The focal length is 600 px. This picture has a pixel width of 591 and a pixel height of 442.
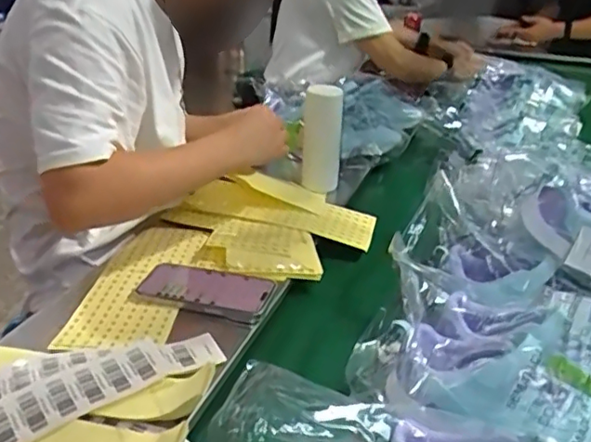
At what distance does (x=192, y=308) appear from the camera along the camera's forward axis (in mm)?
689

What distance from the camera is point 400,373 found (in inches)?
21.97

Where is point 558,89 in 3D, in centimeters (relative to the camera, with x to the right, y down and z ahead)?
(64.1, -32.0, 146.0)

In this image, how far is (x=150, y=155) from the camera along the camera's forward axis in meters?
0.79

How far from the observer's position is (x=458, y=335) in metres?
0.61

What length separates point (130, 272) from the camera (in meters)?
0.75

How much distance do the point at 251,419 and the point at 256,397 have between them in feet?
0.10

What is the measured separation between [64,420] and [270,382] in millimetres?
187

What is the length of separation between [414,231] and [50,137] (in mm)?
430

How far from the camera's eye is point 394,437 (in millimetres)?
465

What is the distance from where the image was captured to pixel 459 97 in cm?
142.9

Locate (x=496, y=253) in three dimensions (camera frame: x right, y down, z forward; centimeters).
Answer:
(23.3, 3.7, 69.5)

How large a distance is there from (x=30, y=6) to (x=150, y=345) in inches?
16.70

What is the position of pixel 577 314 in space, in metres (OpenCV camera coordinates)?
(0.295, 0.098, 0.627)

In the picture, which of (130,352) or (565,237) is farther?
(565,237)

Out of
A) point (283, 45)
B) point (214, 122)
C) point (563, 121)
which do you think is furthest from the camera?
point (283, 45)

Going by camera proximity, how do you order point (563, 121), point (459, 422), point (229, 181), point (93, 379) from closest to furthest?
point (459, 422) < point (93, 379) < point (229, 181) < point (563, 121)

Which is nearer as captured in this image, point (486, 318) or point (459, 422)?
point (459, 422)

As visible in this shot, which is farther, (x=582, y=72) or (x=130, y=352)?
(x=582, y=72)

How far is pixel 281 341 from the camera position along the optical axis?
2.564 ft

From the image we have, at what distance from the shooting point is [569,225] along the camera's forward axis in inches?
25.90

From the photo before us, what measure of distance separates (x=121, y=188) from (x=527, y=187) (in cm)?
48.1

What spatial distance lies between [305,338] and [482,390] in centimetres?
27.9
